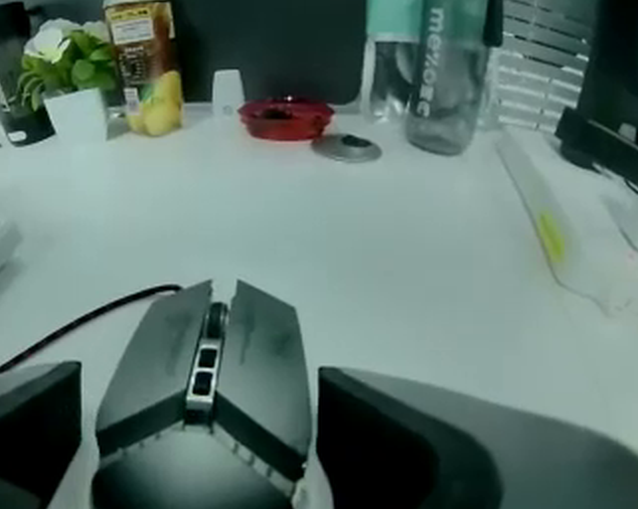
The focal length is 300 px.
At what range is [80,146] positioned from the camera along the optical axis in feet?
0.832

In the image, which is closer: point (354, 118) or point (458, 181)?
point (458, 181)

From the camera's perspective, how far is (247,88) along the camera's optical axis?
32.8cm

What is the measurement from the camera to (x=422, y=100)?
0.901 ft

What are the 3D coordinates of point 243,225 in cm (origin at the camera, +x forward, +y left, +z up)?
(18.8, 4.7, 1.8)

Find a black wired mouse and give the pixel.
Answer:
[199, 464]

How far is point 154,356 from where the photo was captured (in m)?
0.086

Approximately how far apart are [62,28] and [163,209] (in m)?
0.250

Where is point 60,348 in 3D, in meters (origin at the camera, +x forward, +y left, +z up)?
(0.101, 0.112, -0.049)

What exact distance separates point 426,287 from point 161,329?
13.6 centimetres

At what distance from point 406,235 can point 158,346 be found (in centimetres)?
16.3

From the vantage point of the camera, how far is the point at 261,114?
30.8 cm

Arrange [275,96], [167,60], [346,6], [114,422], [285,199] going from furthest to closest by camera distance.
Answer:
[275,96] > [346,6] > [167,60] > [285,199] > [114,422]

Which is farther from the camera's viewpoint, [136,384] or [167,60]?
[167,60]

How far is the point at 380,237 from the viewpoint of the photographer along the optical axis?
0.198 metres

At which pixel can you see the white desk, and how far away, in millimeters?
(422,257), 190 millimeters

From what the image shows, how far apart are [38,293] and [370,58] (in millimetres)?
380

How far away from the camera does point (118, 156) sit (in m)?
0.243

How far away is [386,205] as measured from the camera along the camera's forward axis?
22.6 centimetres
